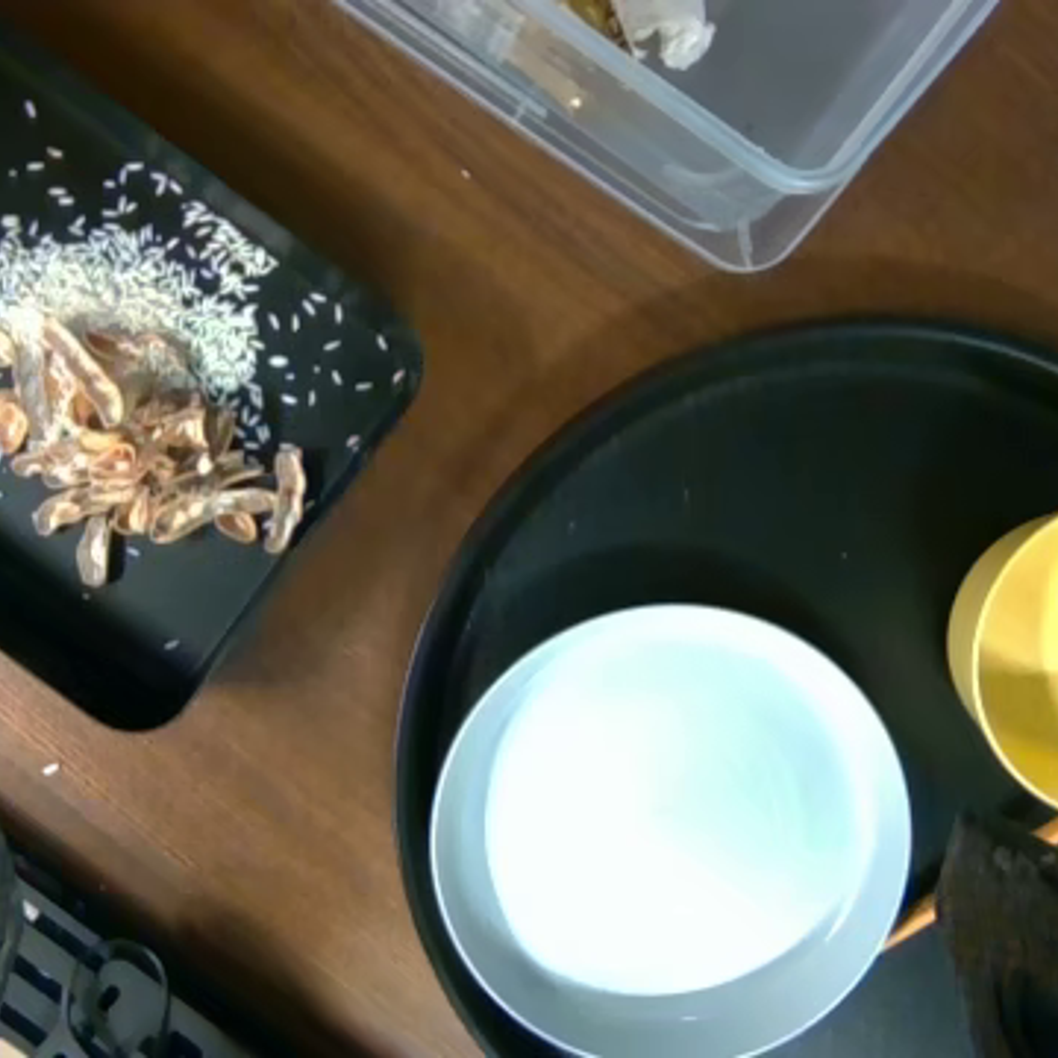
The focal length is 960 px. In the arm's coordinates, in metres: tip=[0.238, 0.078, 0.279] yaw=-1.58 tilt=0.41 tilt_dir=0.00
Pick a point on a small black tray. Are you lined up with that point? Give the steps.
Small black tray: at (789, 486)
Going straight down, the gripper lands at: (491, 582)
Gap right in the image ≈ 0.119 m
Gap up in the image ≈ 0.039 m
Image right, in the arm's axes = (cos(yaw), sin(yaw)) = (cos(-1.58), sin(-1.58)) = (-0.009, -1.000)
Image up, in the arm's axes = (-sin(yaw), cos(yaw)) = (1.000, -0.009)
Move = gap right × image right + gap up × image up = 0.119 × (-0.009, -1.000) + 0.039 × (1.000, -0.009) = (0.038, -0.119) m
New position = tip + move = (0.238, 0.078) + (0.038, -0.119) = (0.276, -0.041) m
Distance to move = √(0.038² + (-0.119)²) = 0.125 m
Lined up (within 0.02 m)? 0.125 ≥ 0.02, so no
